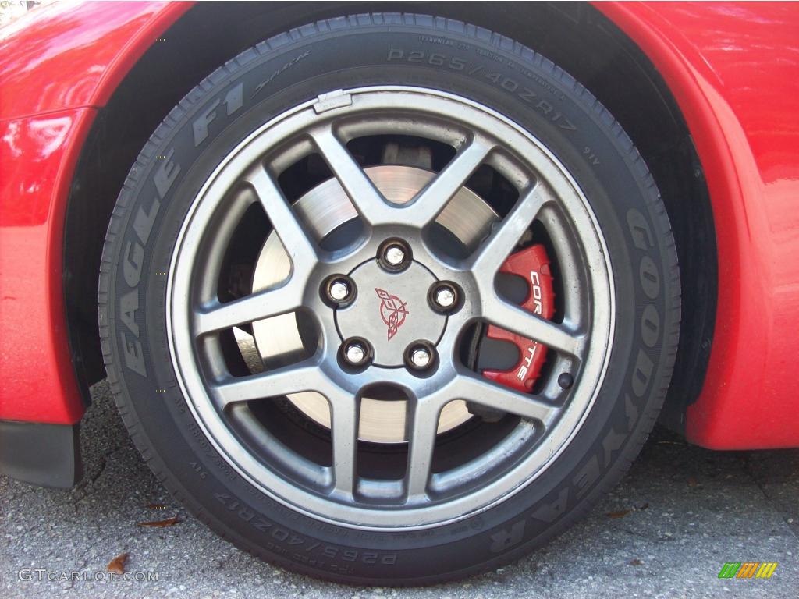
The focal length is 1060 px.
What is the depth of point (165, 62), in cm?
121.5
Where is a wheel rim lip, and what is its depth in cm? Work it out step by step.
Location: (380, 513)
Opposite edges: (179, 386), (610, 341)
Size in the image = sqrt((610 - 179)^2 + (386 - 341)^2) = 433 px
Actual size: about 48.8 cm
Depth = focal length * actual size / size in the image = 1060 * 48.8 / 433 = 119.5 cm
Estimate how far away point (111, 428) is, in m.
1.562
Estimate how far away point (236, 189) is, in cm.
117.0
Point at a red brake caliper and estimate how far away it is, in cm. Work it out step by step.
Location: (532, 303)
Opposite edges: (516, 388), (537, 244)
Size in the image = sqrt((537 - 516)^2 + (388 - 244)^2) = 146 px
Actual size: about 17.2 cm
Depth = focal length * actual size / size in the image = 1060 * 17.2 / 146 = 124.9 cm
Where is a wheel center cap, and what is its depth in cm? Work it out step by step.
Location: (391, 310)
Opposite edges: (336, 324), (427, 303)
Size in the image = sqrt((427 - 336)^2 + (324 - 303)^2) = 93 px
Actual size: about 10.6 cm
Depth = focal length * actual size / size in the image = 1060 * 10.6 / 93 = 120.8 cm
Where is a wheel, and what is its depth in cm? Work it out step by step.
Location: (391, 302)
Opposite edges: (99, 310), (678, 290)
Size in the image = sqrt((678 - 99)^2 + (310 - 290)^2) = 579 px
Actual size: about 65.1 cm
Depth = focal length * actual size / size in the image = 1060 * 65.1 / 579 = 119.2 cm
